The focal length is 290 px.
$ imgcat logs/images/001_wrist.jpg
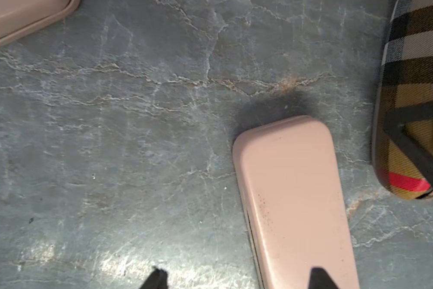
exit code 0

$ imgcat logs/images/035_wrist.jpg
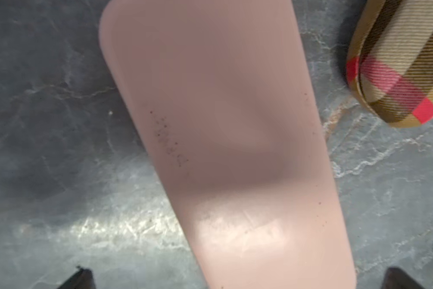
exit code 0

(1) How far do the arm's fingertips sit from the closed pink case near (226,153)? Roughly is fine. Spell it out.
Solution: Four centimetres.
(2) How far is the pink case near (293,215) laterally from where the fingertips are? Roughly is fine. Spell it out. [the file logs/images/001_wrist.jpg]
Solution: Right by four centimetres.
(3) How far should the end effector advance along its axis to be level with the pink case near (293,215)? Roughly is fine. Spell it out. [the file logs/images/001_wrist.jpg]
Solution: Nine centimetres.
